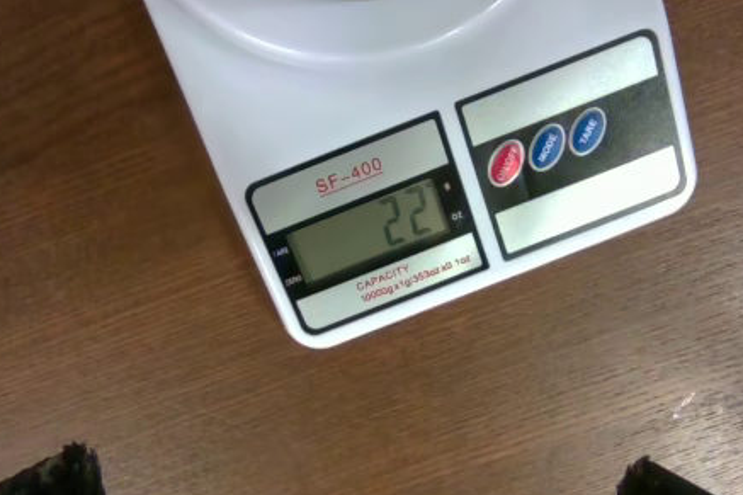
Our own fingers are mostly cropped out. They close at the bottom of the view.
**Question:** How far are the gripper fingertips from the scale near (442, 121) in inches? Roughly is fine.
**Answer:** around 5 inches

